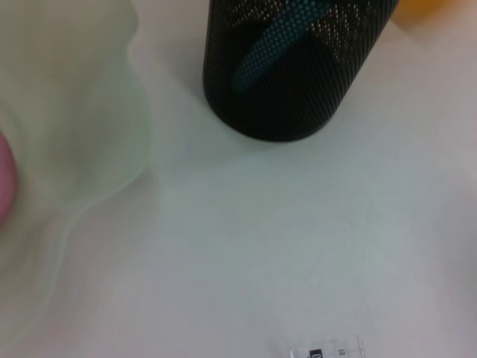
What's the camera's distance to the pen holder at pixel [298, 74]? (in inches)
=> 8 in.
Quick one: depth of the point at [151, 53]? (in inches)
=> 10 in.
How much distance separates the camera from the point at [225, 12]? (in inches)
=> 8 in.
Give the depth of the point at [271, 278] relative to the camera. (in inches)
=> 9 in.
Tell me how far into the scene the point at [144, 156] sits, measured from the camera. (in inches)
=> 9 in.
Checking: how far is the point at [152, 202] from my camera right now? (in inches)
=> 9 in.
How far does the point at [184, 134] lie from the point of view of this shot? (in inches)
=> 10 in.
